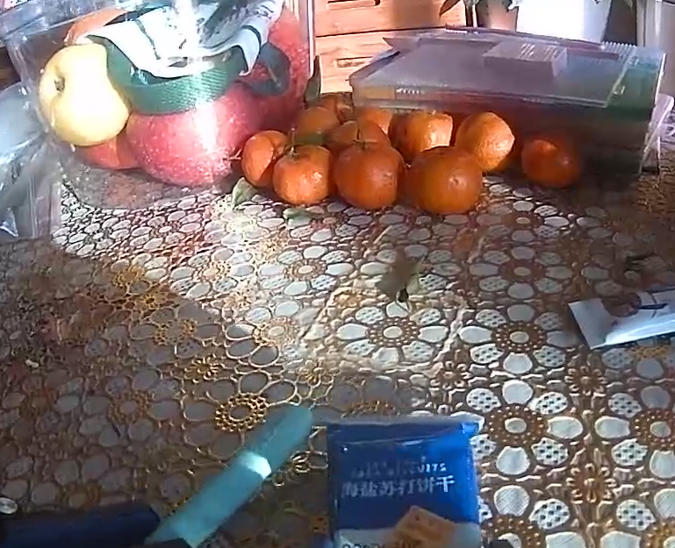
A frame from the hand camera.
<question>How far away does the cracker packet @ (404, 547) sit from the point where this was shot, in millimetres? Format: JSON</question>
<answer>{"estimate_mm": 137}</answer>
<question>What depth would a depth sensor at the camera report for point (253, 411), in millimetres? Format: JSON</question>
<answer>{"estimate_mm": 230}</answer>
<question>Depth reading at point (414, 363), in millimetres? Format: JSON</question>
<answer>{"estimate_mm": 238}</answer>
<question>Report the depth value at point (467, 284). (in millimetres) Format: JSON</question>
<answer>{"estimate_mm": 275}</answer>
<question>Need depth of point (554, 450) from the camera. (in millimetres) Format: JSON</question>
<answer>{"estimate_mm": 192}</answer>
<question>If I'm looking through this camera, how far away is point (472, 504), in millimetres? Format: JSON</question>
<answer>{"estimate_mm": 144}</answer>
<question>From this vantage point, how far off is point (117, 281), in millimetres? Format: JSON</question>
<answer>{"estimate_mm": 329}</answer>
